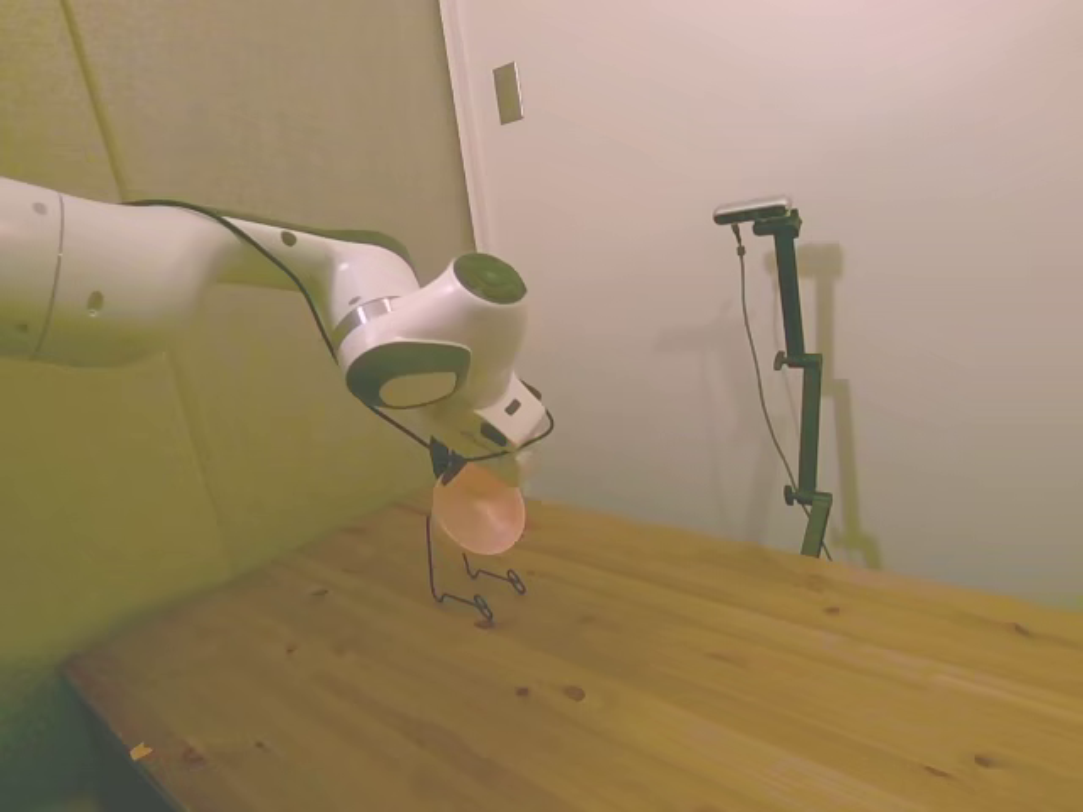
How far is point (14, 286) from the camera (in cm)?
37.6
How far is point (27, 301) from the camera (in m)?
0.383
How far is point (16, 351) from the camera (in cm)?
40.4
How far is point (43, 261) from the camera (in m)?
0.383
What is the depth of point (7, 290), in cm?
37.5
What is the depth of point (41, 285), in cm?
38.4
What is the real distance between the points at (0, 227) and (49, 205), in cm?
3.3
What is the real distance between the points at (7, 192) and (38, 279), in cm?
5.4
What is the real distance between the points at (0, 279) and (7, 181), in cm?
6.6
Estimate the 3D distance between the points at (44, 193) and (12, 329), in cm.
8.5
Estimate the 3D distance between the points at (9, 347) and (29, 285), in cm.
4.7
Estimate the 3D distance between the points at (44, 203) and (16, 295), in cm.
5.9
